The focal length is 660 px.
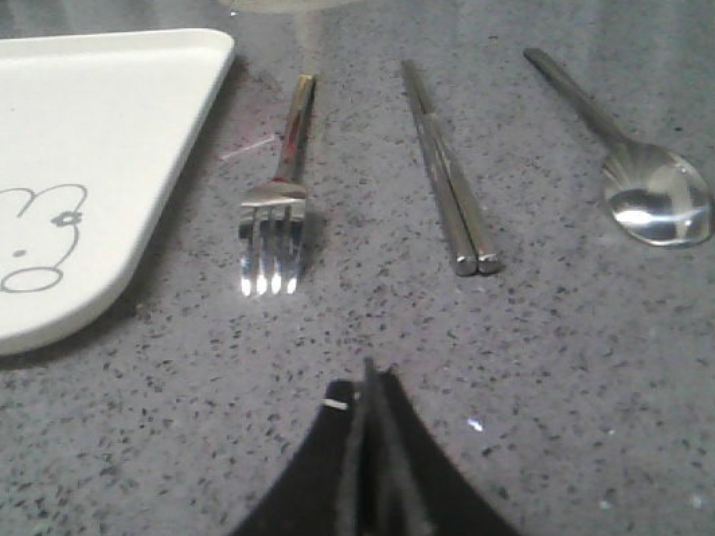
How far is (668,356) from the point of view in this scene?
0.181 m

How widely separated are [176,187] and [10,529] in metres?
0.153

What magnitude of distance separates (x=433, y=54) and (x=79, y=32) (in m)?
0.249

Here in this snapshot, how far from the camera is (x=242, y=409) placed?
6.99 inches

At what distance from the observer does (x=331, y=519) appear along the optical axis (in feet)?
0.241

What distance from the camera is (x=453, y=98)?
12.78 inches

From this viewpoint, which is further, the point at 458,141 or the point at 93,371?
the point at 458,141

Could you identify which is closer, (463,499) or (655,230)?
(463,499)

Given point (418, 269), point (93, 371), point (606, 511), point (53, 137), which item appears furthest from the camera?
point (53, 137)

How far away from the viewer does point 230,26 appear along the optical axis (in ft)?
1.451

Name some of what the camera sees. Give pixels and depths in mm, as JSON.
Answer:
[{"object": "fork", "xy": [277, 203], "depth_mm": 232}]

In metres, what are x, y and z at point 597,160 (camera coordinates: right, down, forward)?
(0.097, -0.043, 0.267)

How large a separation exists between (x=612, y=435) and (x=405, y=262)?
8.7 cm

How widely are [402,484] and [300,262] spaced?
0.152 meters

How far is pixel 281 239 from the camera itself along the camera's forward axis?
0.227m

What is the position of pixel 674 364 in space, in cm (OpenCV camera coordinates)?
(8.4, 2.6, 17.9)

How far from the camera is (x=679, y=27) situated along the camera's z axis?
0.377 meters

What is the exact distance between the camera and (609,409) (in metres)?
0.169
